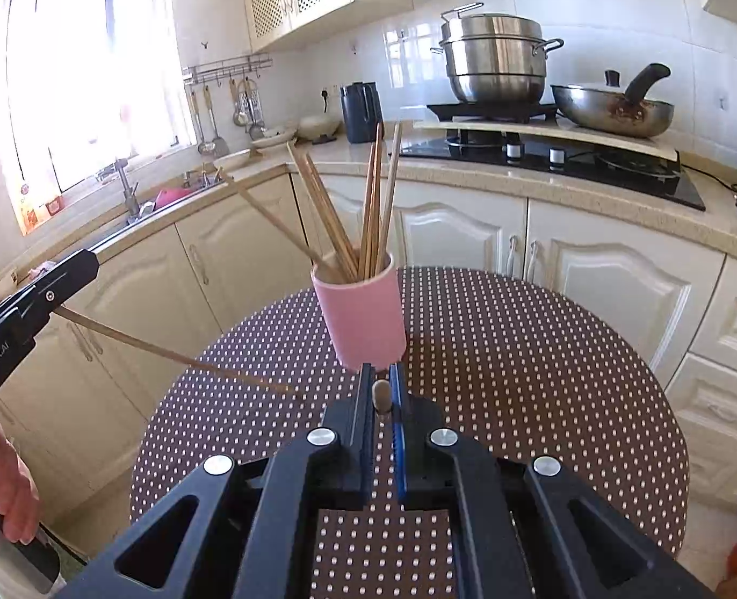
Seen from the camera, the point at (291, 162) lies at a depth of 41 inches.
The camera is separated from the point at (277, 13) by 39 inches.
Straight-line distance, the point at (540, 112) to the point at (211, 418): 35 inches.
Between the point at (540, 112) and the point at (256, 450), the one that comes first in depth is the point at (256, 450).
